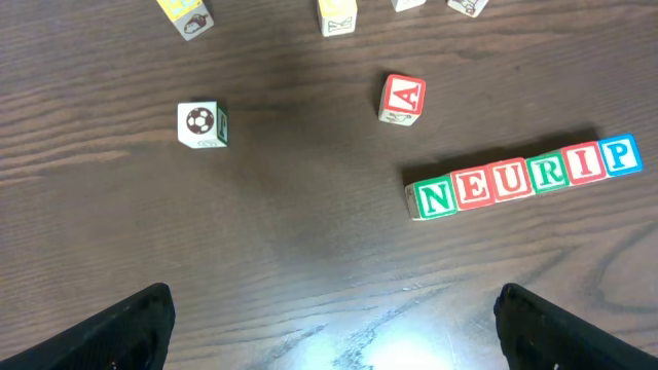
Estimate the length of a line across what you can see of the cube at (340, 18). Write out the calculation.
Actual size ~ 3.1 cm
Opposite edges: (319, 18), (356, 18)
Size in pixels = 356 - 319 = 37 px
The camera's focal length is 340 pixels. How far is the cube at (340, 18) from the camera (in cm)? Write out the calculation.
Distance = focal length * actual size / size in pixels = 340 * 3.1 / 37 = 28.5 cm
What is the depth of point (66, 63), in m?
0.29
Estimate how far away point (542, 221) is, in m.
0.28
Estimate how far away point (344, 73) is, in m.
0.29
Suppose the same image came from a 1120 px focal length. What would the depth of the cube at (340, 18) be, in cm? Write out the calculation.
Distance = focal length * actual size / size in pixels = 1120 * 3.1 / 37 = 93.8 cm
